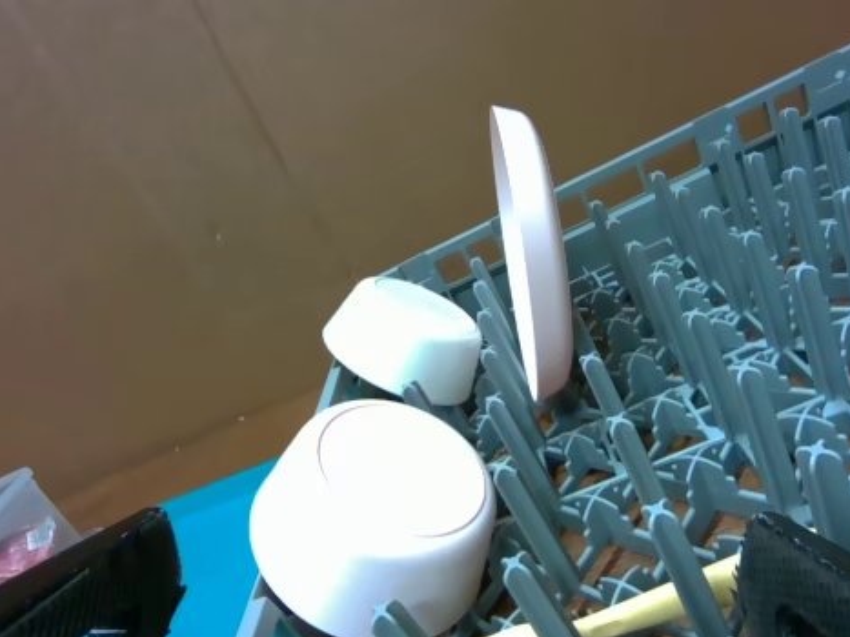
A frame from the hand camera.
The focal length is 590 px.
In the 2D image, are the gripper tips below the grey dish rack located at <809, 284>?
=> Yes.
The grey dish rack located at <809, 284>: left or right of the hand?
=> From what I can see, right.
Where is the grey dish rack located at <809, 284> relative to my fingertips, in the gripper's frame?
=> It's 16.1 cm right, 2.4 cm down and 18.4 cm forward.
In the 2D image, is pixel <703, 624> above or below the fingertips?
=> Pixel <703, 624> appears below the fingertips in the 2D image.
